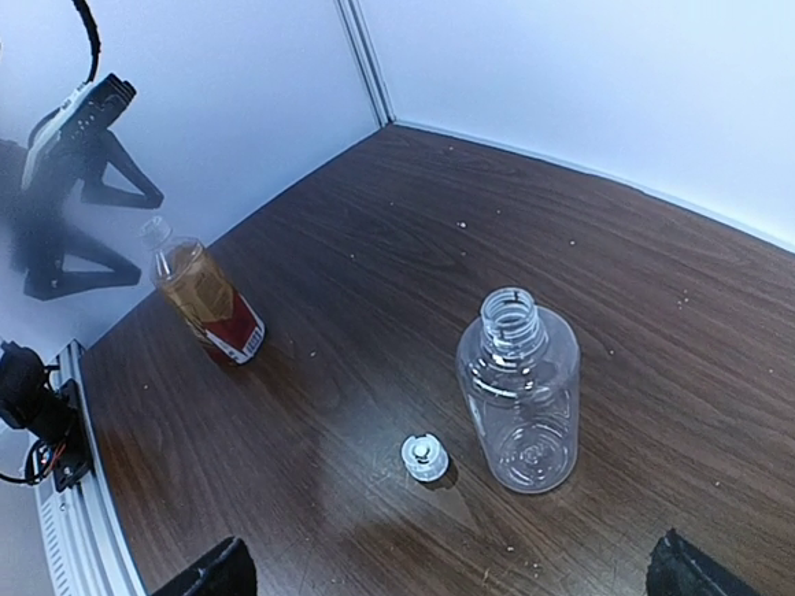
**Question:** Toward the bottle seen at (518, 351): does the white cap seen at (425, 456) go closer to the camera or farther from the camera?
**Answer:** closer

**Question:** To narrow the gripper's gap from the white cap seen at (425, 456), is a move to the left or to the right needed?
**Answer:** left

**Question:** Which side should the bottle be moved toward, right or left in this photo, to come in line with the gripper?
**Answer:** left

